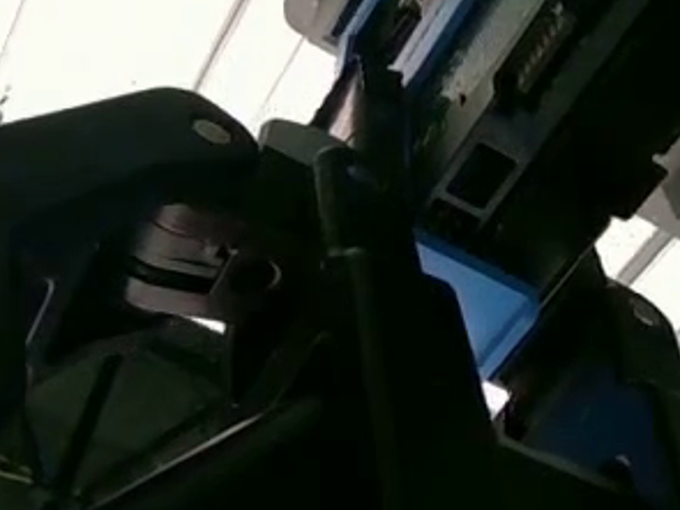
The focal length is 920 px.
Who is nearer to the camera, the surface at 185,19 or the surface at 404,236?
the surface at 404,236
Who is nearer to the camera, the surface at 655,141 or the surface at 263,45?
the surface at 655,141
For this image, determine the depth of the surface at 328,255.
about 0.098 meters
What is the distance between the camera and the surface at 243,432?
about 0.080 meters
